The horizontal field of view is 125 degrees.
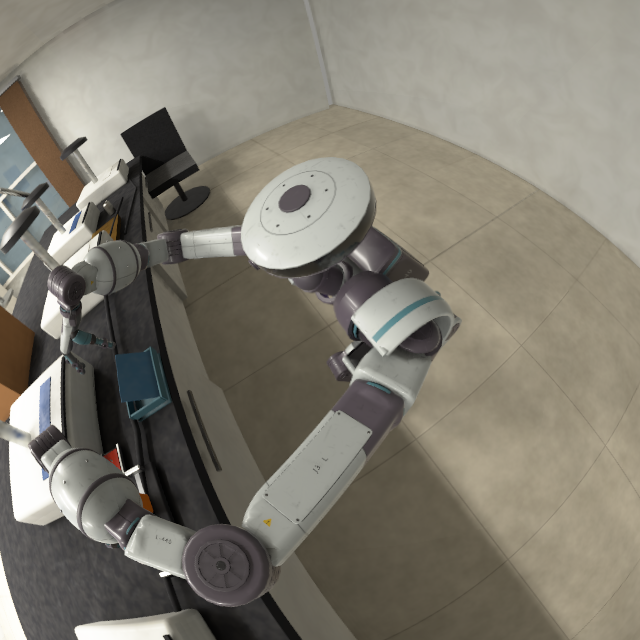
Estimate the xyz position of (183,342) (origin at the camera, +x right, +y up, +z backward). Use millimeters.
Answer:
(-858, -141, -1702)

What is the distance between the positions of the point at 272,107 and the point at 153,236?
11.383 feet

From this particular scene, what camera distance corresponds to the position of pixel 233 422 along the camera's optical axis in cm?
149.6

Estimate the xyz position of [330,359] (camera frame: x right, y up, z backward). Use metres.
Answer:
(0.044, -0.166, -1.222)

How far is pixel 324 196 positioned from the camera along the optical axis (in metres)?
0.425

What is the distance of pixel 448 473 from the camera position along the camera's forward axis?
127.4 cm

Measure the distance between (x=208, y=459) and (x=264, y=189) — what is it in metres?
0.937

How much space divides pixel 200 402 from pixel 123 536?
3.319 feet

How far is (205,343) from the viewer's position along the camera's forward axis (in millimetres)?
2040

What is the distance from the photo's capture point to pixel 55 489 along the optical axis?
27.2cm

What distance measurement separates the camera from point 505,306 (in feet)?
5.585

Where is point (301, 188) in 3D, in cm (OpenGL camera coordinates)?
(-3.0, 21.5, -44.6)

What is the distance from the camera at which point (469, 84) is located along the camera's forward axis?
2.145 metres

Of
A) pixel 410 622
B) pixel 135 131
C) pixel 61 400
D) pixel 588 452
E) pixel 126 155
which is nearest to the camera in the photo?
pixel 61 400

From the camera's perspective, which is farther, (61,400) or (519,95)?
(519,95)

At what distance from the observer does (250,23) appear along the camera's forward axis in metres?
2.652

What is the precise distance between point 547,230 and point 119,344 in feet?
10.359

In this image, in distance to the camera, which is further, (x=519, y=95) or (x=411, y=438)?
(x=519, y=95)

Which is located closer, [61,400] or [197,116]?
[61,400]

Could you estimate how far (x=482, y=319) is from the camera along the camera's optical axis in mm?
1695

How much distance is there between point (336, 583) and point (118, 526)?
1.363 metres

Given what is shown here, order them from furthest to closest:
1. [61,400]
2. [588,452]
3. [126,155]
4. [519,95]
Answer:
[126,155], [519,95], [588,452], [61,400]

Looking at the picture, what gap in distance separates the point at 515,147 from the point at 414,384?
3244 mm
